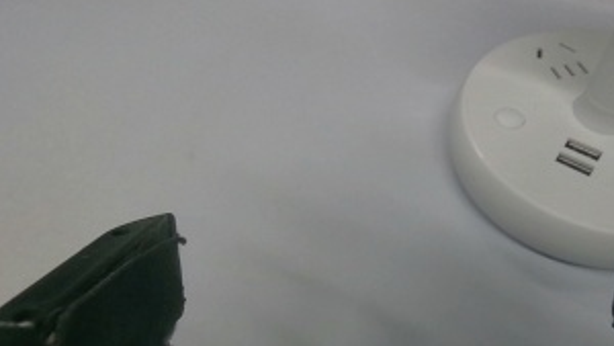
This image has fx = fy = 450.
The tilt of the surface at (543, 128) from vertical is 89 deg.
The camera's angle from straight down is 38 deg.
